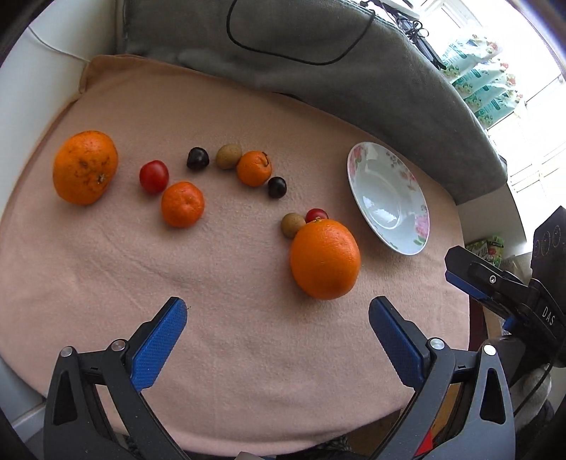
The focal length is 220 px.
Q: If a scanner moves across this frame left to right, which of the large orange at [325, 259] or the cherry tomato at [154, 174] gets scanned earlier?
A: the cherry tomato
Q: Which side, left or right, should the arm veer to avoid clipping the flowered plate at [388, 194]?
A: left
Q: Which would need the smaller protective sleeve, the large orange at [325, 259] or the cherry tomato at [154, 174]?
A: the cherry tomato
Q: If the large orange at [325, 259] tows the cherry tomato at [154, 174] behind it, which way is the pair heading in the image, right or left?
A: right
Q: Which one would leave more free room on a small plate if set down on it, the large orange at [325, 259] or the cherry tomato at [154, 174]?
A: the cherry tomato
